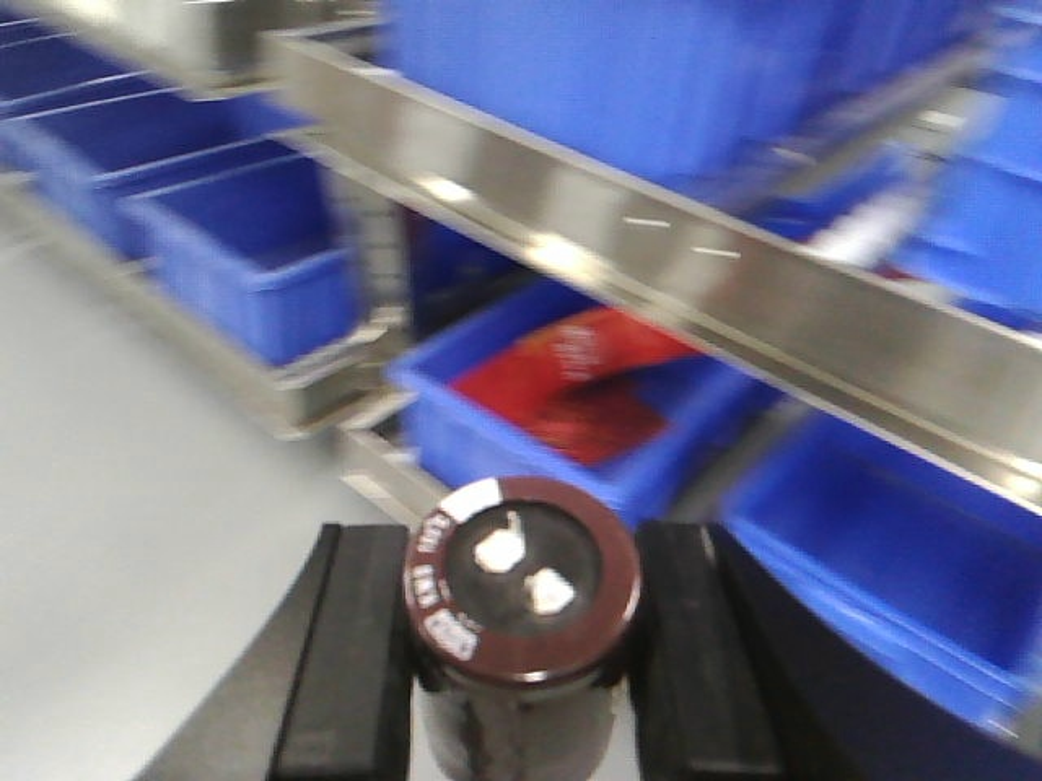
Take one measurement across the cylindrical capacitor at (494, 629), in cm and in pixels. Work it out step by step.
Actual span ~ 2.8 cm
Edges: (414, 629), (627, 629)
Span in the image = 627 - 414 = 213 px
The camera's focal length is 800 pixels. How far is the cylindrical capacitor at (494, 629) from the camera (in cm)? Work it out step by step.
Distance = focal length * actual span / span in the image = 800 * 2.8 / 213 = 10.5 cm
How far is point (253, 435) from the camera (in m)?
1.503
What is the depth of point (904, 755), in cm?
7.0
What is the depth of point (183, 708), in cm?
113.3
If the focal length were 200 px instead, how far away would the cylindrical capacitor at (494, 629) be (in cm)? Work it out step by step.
Distance = focal length * actual span / span in the image = 200 * 2.8 / 213 = 2.6 cm
